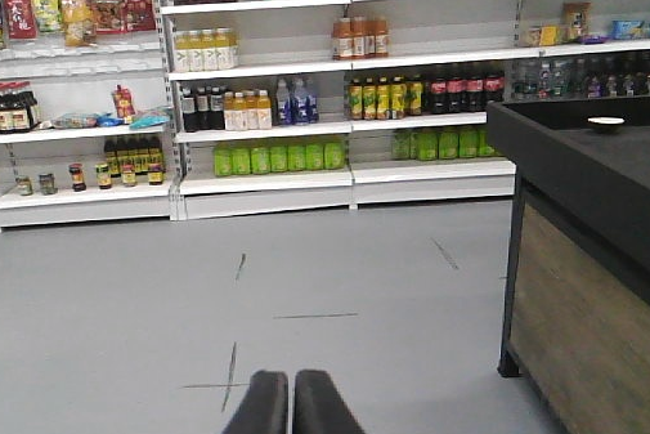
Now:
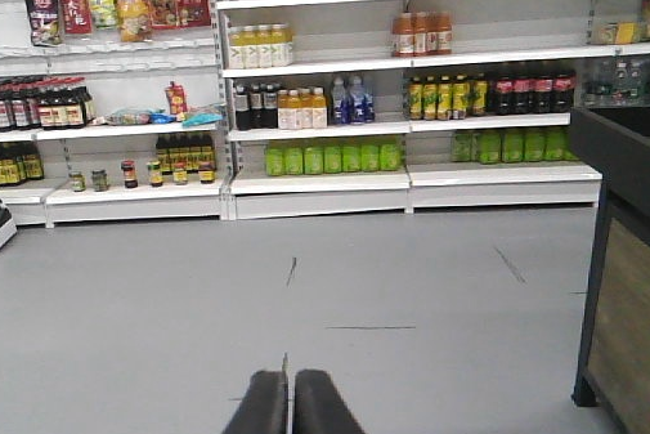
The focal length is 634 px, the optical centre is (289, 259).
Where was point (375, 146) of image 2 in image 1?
[319, 145]
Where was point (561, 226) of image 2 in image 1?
[494, 217]
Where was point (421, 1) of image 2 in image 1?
[359, 7]
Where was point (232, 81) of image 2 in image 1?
[178, 84]
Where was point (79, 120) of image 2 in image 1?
[25, 124]
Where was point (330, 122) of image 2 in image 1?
[275, 123]
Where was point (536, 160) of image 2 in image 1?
[470, 156]
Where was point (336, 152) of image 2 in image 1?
[282, 152]
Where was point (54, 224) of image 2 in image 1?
[2, 229]
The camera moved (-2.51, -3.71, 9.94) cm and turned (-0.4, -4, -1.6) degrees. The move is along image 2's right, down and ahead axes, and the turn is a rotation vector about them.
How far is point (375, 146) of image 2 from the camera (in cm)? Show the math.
In image 1: (319, 145)
Lens distortion: small
Corrected for the turn = (319, 145) rotated by (0.4, 4, 1.6) degrees = (367, 141)
Parallax in x = 367 − 375 = -8 px, too small to triangulate
Depth ≈ 323.5 cm
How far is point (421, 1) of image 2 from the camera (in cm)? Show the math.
In image 1: (359, 7)
Lens distortion: small
Corrected for the turn = (359, 7) rotated by (0.4, 4, 1.6) degrees = (412, 2)
Parallax in x = 412 − 421 = -9 px, too small to triangulate
Depth ≈ 313.2 cm
